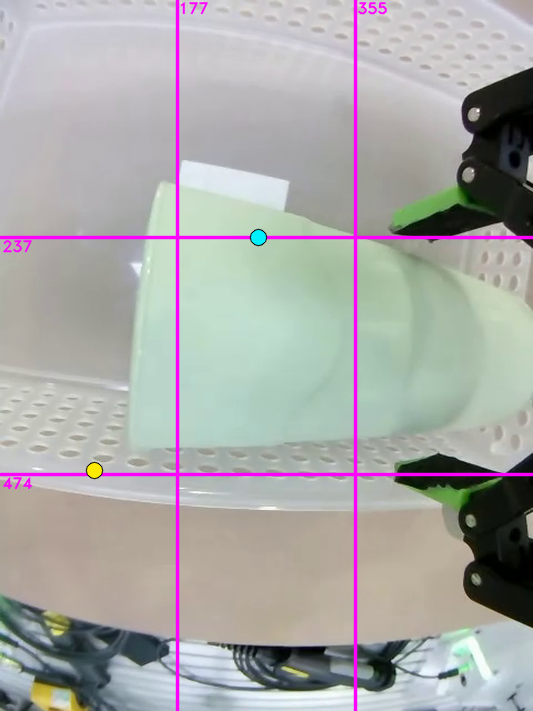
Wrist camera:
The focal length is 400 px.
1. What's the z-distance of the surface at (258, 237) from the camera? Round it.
10 cm
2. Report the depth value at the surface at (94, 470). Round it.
12 cm
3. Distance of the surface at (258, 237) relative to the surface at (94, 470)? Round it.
9 cm
